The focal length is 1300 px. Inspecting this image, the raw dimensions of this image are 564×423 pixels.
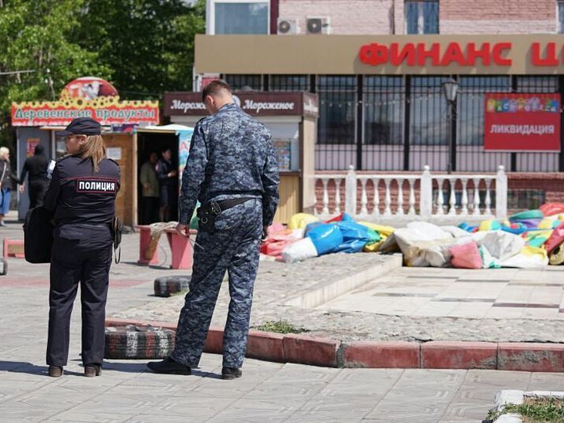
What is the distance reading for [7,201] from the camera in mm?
28080

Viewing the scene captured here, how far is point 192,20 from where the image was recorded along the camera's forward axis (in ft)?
182

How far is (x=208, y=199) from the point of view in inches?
329

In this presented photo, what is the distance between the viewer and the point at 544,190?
32.2m

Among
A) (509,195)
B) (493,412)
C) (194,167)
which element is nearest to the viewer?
(493,412)

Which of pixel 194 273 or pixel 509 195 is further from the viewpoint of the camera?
pixel 509 195

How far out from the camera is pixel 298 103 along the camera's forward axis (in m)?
25.5

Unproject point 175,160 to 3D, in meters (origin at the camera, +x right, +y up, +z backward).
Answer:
(-2.14, 1.03, -26.12)

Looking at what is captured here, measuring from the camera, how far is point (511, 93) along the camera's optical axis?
33.1 meters

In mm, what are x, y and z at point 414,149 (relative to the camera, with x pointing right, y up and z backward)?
(3430, 1606, -33600)

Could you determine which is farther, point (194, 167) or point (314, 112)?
point (314, 112)

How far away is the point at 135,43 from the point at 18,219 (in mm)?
25844

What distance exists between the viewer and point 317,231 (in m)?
18.6

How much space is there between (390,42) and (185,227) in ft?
82.5

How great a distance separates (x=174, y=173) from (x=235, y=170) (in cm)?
1724

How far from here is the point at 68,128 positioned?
8346 millimetres

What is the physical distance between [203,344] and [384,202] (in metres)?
22.7

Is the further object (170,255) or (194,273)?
(170,255)

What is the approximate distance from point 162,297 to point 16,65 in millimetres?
27822

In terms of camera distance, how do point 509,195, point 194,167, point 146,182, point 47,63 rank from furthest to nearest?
point 47,63 > point 509,195 > point 146,182 > point 194,167

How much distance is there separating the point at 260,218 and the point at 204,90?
913 mm

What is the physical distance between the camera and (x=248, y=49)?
33243 millimetres

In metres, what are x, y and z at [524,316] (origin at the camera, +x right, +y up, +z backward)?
(2.18, -0.94, -11.70)
